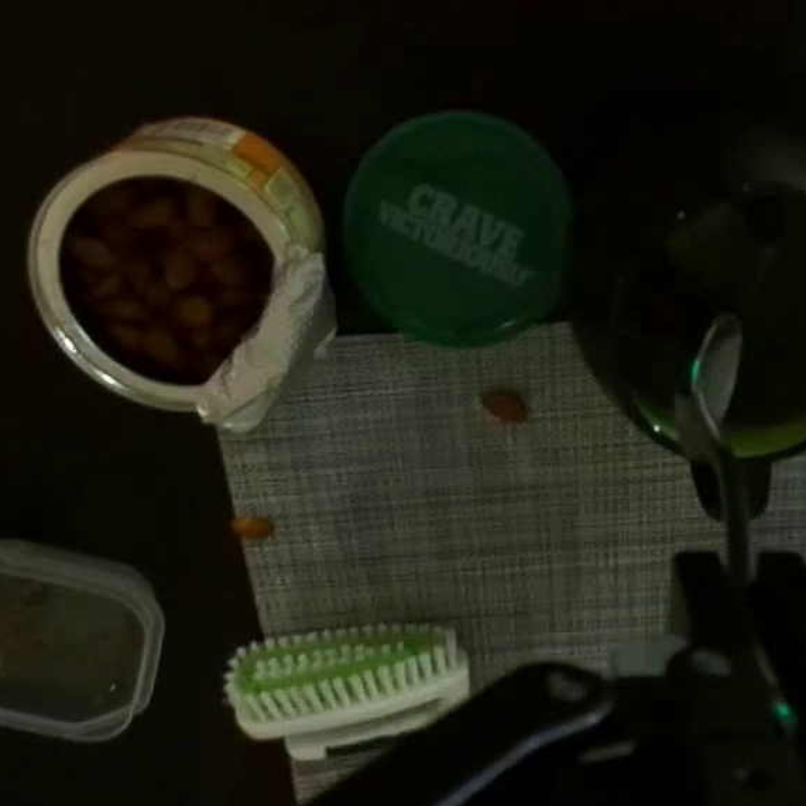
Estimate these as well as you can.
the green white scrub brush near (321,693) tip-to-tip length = 0.102 m.
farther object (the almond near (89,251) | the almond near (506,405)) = The almond near (506,405).
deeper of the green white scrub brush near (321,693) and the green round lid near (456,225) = The green white scrub brush.
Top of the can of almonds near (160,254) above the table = 0.061 m.
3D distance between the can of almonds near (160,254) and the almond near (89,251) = 0.022 m.
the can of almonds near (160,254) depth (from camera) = 0.347 m.
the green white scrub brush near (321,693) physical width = 0.052 m.
